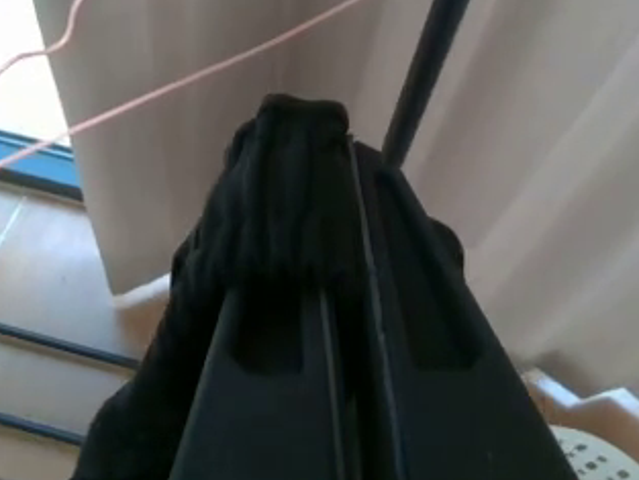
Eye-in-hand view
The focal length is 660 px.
**Question:** Which is the more distant of the spot at (633, 264) and the spot at (588, 342)? Answer in a sentence.
**Answer:** Of the spot at (633, 264) and the spot at (588, 342), the one with the larger depth is the spot at (588, 342).

**Question:** Estimate the camera's range to the spot at (88, 203). Answer in a sentence.
**Answer:** The estimated depth of the spot at (88, 203) from the camera is 108.3 cm.

**Question:** Seen from the camera, which is farther off, the spot at (499, 217) or the spot at (162, 268)? Answer in a sentence.
**Answer:** Between the spot at (499, 217) and the spot at (162, 268), the one lying at greater depth is the spot at (162, 268).

**Question:** How far off is the spot at (84, 9) from whoever took this picture? Answer in a sentence.
**Answer:** The spot at (84, 9) lies at roughly 76.1 cm from the camera.

**Question:** How far does the spot at (162, 268) sit from the spot at (88, 203)? Answer in a sentence.
**Answer:** The distance separating the spot at (88, 203) and the spot at (162, 268) is roughly 30.4 cm.

**Question:** Find the depth of the spot at (70, 193). Answer in a sentence.
**Answer:** The scene depth at the spot at (70, 193) is 146.6 cm.

**Question:** How far do you reckon the spot at (633, 264) is from the spot at (70, 193)? Answer in a sentence.
**Answer:** Measured point to point, the spot at (633, 264) and the spot at (70, 193) are 112.8 cm apart.

**Question:** How far does the spot at (84, 9) sit from the spot at (588, 342)? Answer in a sentence.
**Answer:** Going straight from the spot at (588, 342) to the spot at (84, 9) covers 98.9 cm.

